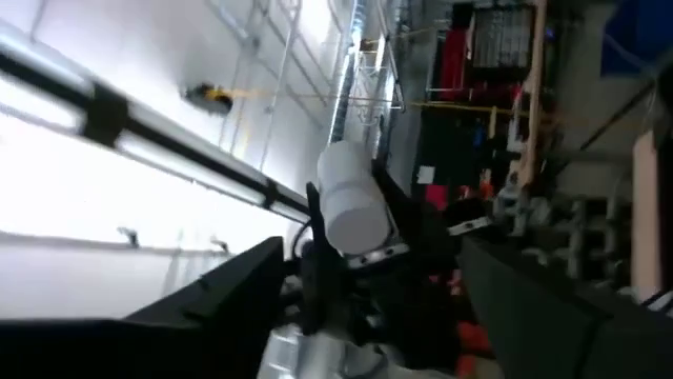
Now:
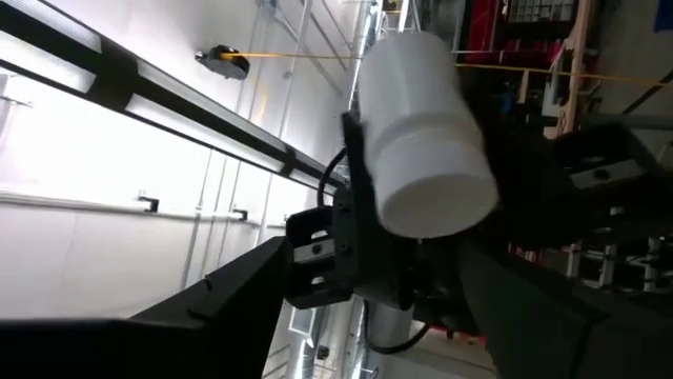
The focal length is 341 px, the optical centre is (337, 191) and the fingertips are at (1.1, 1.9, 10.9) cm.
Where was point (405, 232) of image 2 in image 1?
[341, 246]
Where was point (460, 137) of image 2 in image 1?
[370, 194]
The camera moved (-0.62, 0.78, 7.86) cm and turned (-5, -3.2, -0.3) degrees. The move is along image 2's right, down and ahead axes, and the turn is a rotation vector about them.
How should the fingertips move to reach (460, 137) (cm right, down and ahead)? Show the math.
Match in image 1: (370, 194)
Lens distortion: small
Corrected for the turn = (370, 194) rotated by (5, 3.2, 0.3) degrees = (390, 164)
Disparity in x = 390 − 460 = -70 px
Pixels from centre = 390 − 337 = 53 px
Depth = (focal length × move right − pixels from centre × move ahead) ÷ disparity = (341 × (-0.62) − 53 × 7.86) ÷ (-70) = (-211.42 − 416.58) ÷ (-70) = -628 ÷ (-70) = 9.0 cm
Right of the camera = (x − centre x) × depth ÷ focal length = (460 − 337) × 9.0 ÷ 341 = 3.2 cm
Down from the camera = (y − centre y) × depth ÷ focal length = (137 − 191) × 9.0 ÷ 341 = -1.4 cm
From the fingertips = (right, down, depth) − fingertips = (3.2, -1.4, 9.0) − (1.1, 1.9, 10.9) = (2.1, -3.3, -1.9) cm
If I closed now, would that point be between the fingertips? no
